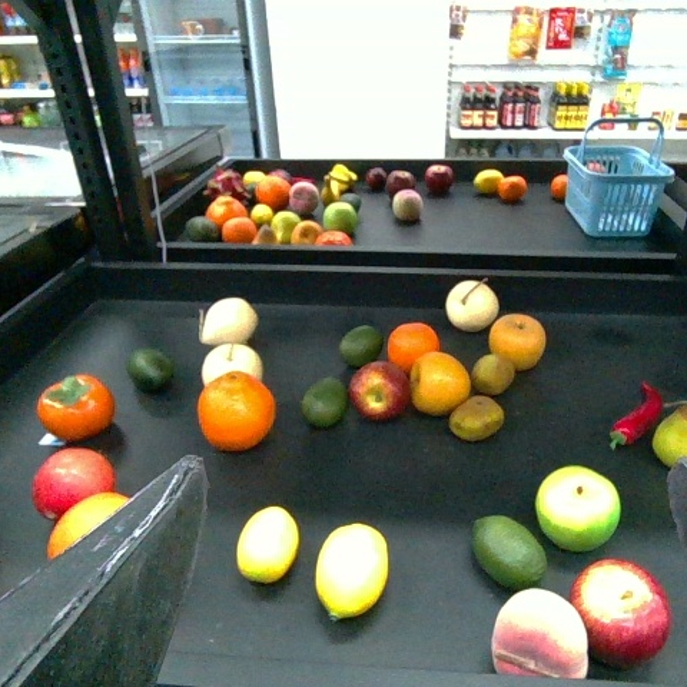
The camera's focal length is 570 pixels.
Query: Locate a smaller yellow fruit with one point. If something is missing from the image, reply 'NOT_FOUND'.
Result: 268,544
